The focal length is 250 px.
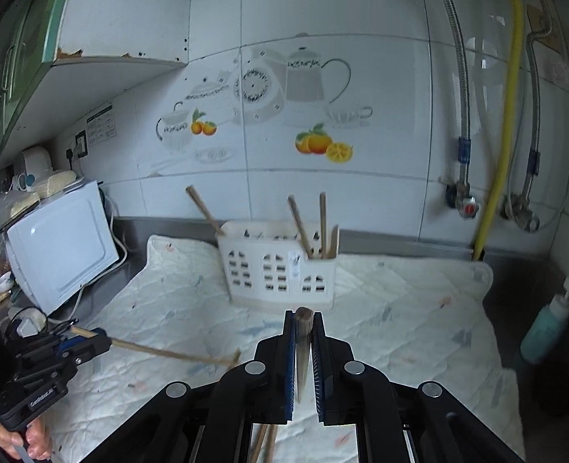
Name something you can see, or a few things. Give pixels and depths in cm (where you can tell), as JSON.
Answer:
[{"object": "teal bottle", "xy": [548, 332]}, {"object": "white microwave", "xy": [59, 245]}, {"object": "yellow pipe", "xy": [508, 130]}, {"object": "holder", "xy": [278, 270], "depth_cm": 39.8}]

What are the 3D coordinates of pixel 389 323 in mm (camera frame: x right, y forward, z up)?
(176, 380, -152)

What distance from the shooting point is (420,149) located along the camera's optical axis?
363mm

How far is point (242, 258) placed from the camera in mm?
405

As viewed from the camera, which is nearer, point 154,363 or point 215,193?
point 154,363

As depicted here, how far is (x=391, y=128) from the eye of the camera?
1.204 feet

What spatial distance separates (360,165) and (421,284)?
0.242 m

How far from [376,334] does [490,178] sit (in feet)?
1.115

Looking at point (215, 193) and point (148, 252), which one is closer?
point (215, 193)

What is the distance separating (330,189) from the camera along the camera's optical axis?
0.446m

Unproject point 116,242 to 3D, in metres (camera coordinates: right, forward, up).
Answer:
(-0.511, 0.649, -0.020)

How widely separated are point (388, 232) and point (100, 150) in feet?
2.675

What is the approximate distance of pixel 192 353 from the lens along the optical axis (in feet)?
1.137

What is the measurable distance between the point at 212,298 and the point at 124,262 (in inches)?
15.36

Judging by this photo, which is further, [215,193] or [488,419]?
[215,193]

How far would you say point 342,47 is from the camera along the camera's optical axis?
33.4cm

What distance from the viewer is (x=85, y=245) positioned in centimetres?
51.9

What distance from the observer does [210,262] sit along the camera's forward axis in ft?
1.815
